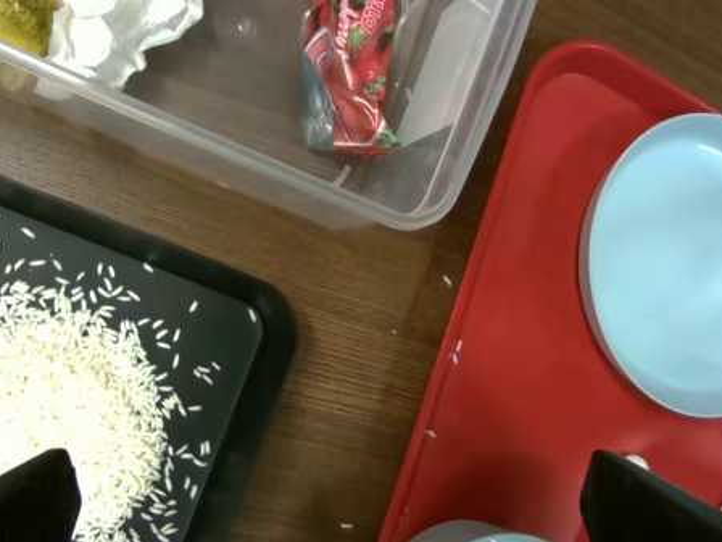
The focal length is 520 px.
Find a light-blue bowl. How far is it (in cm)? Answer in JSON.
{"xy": [700, 241], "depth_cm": 33.6}
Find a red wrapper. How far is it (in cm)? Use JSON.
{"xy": [350, 25], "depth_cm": 24.8}
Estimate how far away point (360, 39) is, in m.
0.250
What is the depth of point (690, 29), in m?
0.343
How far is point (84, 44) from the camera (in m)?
0.211
